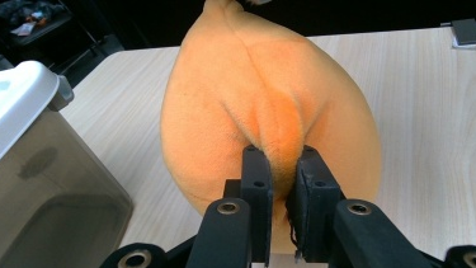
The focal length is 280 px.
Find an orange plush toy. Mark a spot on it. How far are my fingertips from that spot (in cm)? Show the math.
Where the fingertips would meet: at (278, 168), depth: about 11.2 cm
Orange plush toy: at (262, 92), depth: about 9.4 cm
Ahead = object depth - fingertip depth = 9.4 - 11.2 = -1.8 cm
Right of the fingertips: about -0.7 cm
Down from the fingertips: about -2.7 cm
Distance = sqrt(ahead^2 + right^2 + down^2) = sqrt((-1.8)^2 + (-0.7)^2 + (-2.7)^2) = 3.3 cm
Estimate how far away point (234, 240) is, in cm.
6.0
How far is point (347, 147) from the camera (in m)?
0.12
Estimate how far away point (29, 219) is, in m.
0.16
